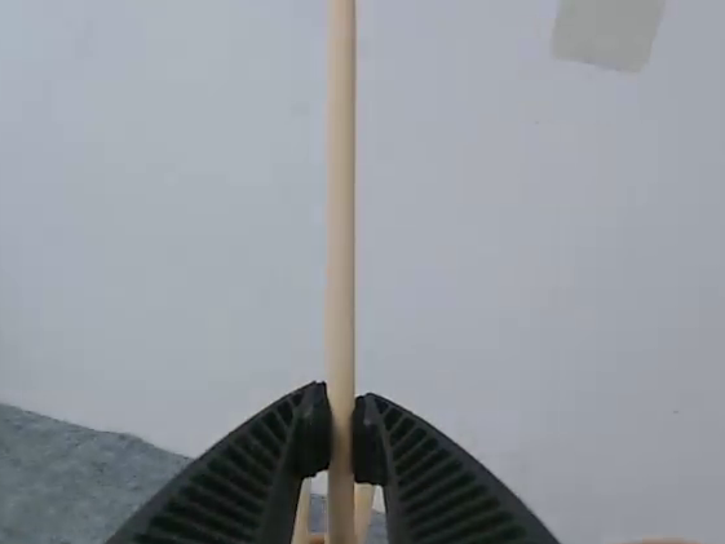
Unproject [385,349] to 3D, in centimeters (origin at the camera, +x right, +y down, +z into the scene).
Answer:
(1.7, 5.5, 41.3)

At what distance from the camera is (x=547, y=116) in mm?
351

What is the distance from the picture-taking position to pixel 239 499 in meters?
0.091

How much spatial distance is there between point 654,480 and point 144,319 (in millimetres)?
390

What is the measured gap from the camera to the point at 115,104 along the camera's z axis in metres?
0.432

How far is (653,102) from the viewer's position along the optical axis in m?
0.334

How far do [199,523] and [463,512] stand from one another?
0.127 ft

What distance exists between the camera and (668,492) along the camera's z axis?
1.242ft

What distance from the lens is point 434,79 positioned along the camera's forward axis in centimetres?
36.4

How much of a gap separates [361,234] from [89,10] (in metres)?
0.246

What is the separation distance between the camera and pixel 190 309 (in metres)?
0.452

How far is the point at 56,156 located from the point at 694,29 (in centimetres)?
44.1

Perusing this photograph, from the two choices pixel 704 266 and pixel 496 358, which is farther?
pixel 496 358

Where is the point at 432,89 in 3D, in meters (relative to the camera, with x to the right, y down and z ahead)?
(0.044, -0.114, 0.366)

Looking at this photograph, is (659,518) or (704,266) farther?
(659,518)

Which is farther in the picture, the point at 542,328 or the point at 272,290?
the point at 272,290

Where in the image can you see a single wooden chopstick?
[340, 169]

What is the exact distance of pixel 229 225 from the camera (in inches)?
16.83
